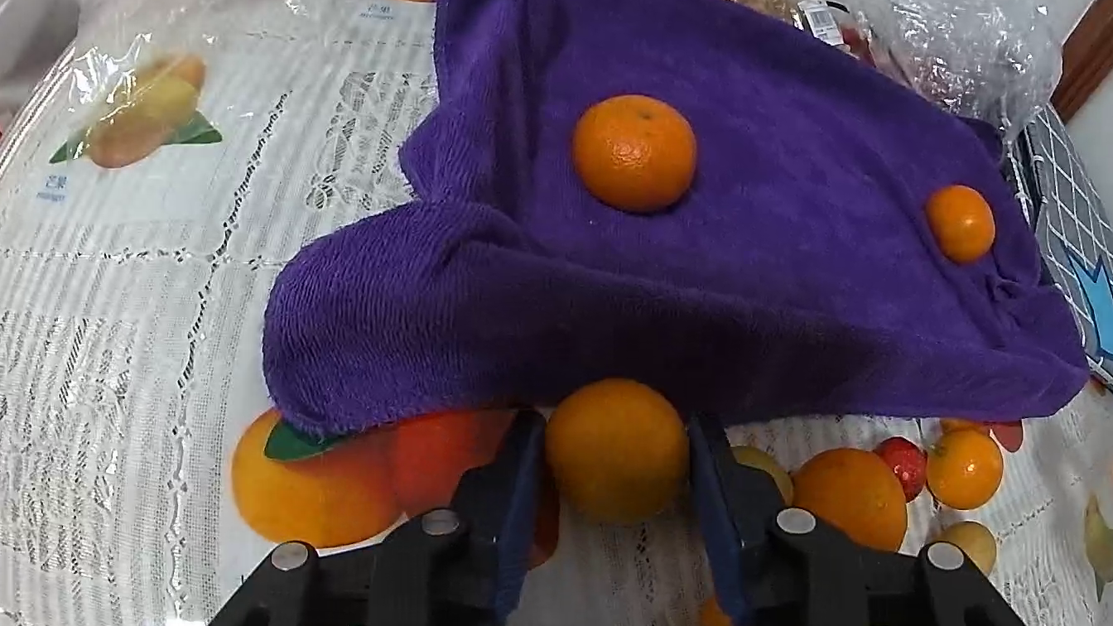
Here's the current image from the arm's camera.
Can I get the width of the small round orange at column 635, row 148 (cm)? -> 4.1 cm.
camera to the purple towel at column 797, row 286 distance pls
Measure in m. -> 0.183 m.
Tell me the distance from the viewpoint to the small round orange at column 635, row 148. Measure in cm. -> 15.5 cm.
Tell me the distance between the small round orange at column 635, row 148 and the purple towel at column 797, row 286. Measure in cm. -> 8.0 cm.
